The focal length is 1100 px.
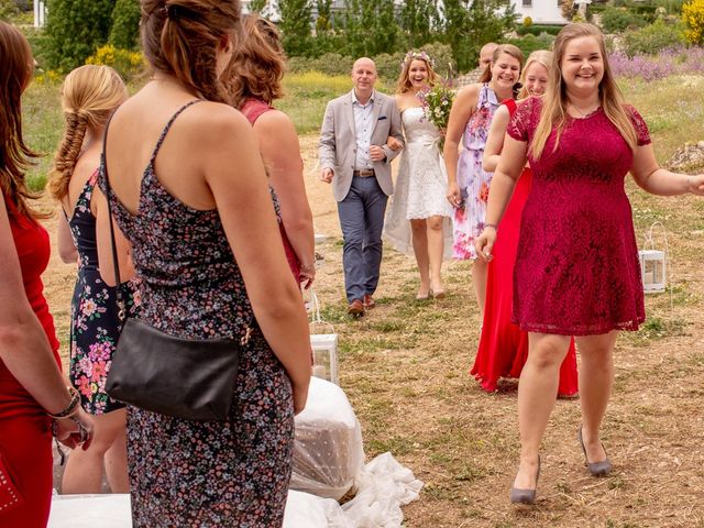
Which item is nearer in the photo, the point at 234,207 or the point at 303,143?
the point at 234,207

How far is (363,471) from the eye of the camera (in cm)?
516

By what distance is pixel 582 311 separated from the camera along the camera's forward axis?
472 centimetres

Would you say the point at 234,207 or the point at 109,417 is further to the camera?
the point at 109,417

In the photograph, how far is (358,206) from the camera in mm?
9430

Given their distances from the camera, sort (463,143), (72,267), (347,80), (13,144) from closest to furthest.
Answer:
(13,144)
(463,143)
(72,267)
(347,80)

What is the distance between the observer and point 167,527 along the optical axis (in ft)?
8.58

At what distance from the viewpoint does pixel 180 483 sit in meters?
2.56

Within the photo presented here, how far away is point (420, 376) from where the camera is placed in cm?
721

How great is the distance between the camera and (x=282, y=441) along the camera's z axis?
2.58 meters

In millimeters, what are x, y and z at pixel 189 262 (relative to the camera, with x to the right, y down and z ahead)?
(-362, -4, 2455)

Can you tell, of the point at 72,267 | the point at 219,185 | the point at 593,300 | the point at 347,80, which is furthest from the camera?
the point at 347,80

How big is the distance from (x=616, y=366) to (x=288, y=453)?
485 cm

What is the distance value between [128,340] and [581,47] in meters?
2.84

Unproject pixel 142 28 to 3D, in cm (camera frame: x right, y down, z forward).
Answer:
(-48, -54, 253)

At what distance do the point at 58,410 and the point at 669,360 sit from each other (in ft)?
17.3

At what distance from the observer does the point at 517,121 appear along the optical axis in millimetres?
4871

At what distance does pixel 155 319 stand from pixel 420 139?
24.7ft

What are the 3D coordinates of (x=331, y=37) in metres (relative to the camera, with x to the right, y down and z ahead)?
(-0.94, -10.46, 50.94)

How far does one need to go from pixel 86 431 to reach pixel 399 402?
395 cm

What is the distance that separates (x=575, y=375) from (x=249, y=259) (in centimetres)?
447

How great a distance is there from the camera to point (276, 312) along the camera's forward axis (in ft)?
8.04

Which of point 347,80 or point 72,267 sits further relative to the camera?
point 347,80
